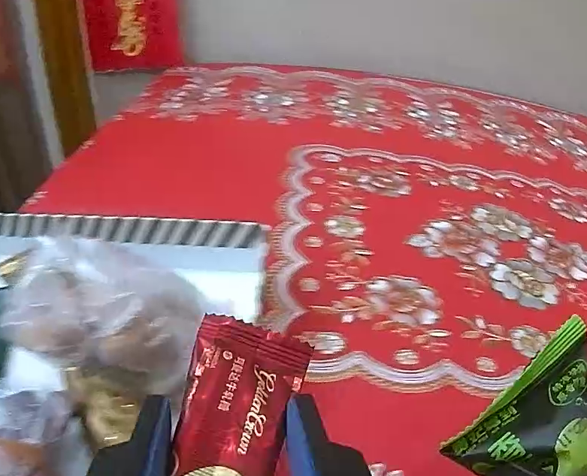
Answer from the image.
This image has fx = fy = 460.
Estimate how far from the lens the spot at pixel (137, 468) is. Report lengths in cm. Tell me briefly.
Depth: 8.0 centimeters.
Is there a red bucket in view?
no
